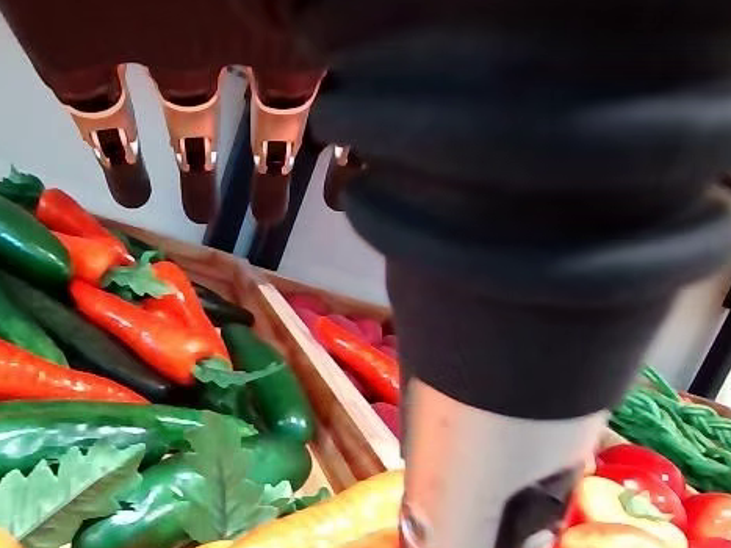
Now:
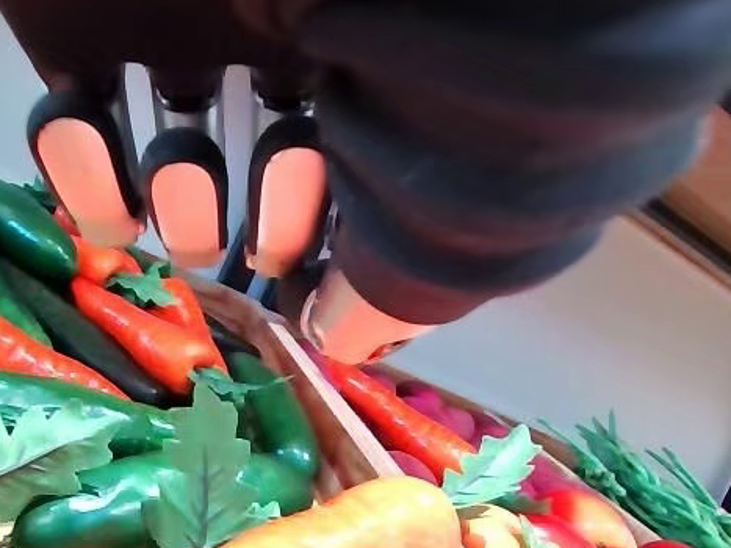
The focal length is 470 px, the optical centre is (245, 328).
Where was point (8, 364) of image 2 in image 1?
[35, 391]
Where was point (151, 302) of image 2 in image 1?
[146, 295]
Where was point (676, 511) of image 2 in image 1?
[639, 412]
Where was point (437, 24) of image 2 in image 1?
on the gripper
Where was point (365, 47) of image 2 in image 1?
on the gripper
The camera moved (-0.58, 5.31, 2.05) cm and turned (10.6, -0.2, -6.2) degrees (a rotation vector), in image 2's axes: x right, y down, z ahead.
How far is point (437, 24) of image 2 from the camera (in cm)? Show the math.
Same point in image 1: it moves with the camera, so can't triangulate
Depth ≈ 3.9 cm
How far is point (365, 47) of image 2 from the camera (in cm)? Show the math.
Same point in image 1: it moves with the camera, so can't triangulate
Depth ≈ 4.2 cm
